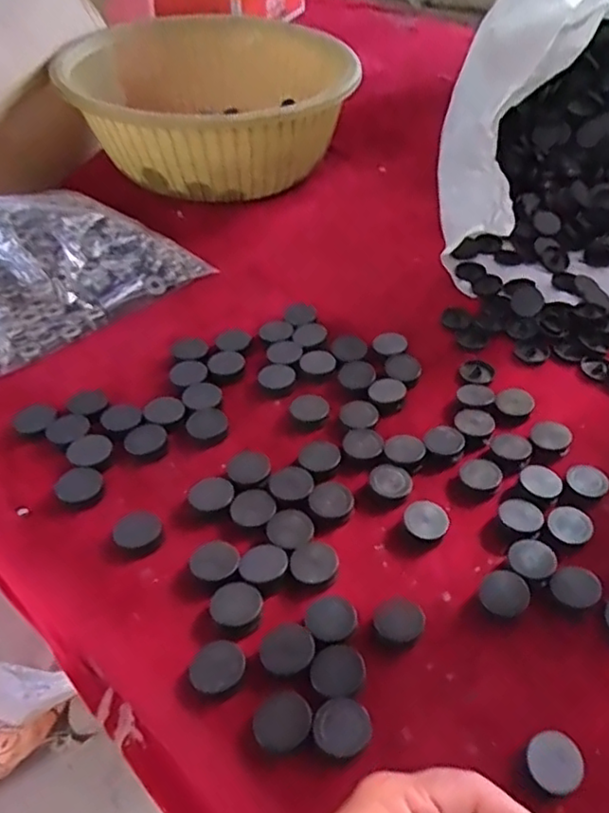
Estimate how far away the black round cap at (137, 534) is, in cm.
46.9
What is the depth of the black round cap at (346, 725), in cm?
37.7
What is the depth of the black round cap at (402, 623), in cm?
42.5
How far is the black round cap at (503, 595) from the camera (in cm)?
44.1
